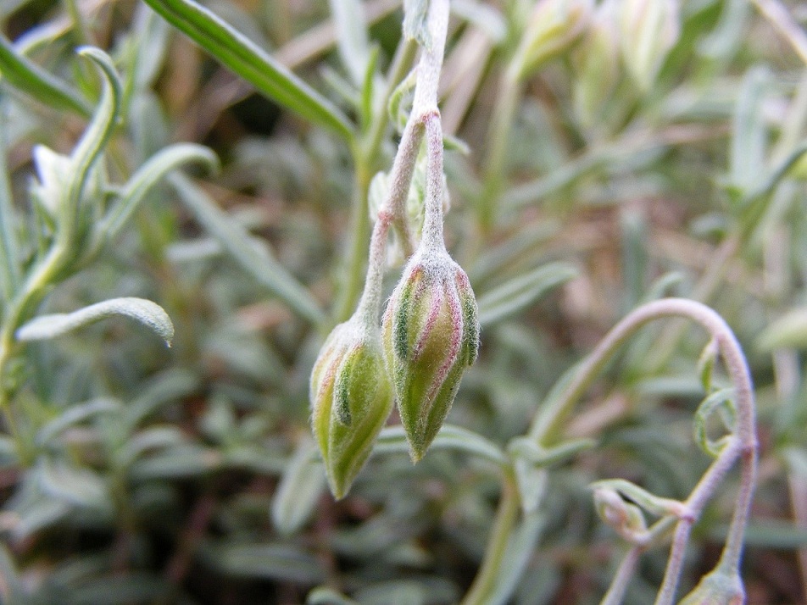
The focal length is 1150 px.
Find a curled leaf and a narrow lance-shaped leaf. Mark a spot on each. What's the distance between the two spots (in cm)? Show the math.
Curled leaf: at (99, 313), depth ≈ 5.7 cm
Narrow lance-shaped leaf: at (91, 140), depth ≈ 6.2 cm
Gap across the image ≈ 1.0 cm
Depth gap = 6.2 − 5.7 = 0.5 cm
Total distance = √(gap across the image² + depth gap²) = √(1.0² + 0.5²) = 1.1 cm
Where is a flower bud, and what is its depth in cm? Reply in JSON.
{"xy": [428, 342], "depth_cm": 5.3}
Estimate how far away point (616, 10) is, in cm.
8.4
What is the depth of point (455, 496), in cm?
8.9
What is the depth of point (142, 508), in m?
0.088
